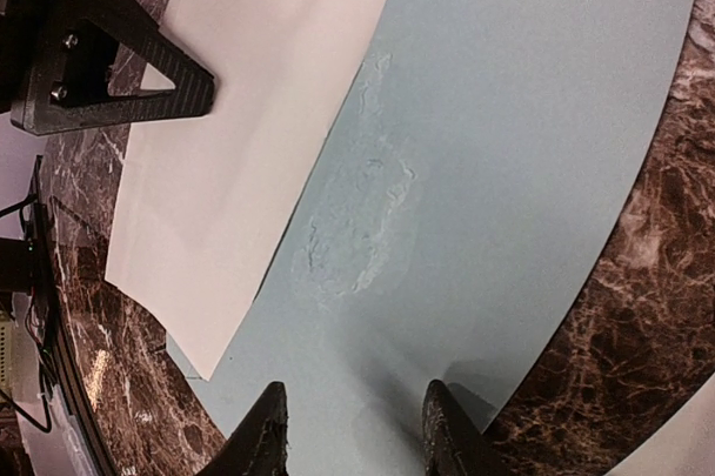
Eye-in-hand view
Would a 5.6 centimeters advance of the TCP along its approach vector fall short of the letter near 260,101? yes
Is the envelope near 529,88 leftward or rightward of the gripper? For the envelope near 529,88, it's right.
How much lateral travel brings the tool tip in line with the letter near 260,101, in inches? That's 1.4 inches to the left.
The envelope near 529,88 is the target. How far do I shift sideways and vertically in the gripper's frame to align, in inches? Go 1.7 inches to the right and 2.8 inches up.
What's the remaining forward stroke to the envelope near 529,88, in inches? 1.3 inches.
